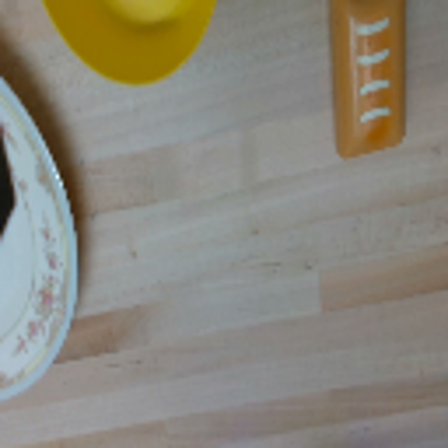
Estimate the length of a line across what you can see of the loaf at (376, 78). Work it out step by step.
Physical size ≈ 4.7 cm
Edges: (334, 78), (404, 78)
Size in pixels = 404 - 334 = 70 px
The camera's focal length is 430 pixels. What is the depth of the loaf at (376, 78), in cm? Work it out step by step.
Depth = focal length × physical size / size in pixels = 430 × 4.7 / 70 = 28.9 cm
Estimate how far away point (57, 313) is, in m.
0.392
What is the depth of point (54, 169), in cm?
34.2
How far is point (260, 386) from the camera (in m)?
0.440
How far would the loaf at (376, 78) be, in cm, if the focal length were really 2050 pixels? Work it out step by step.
Depth = focal length × physical size / size in pixels = 2050 × 4.7 / 70 = 137.6 cm
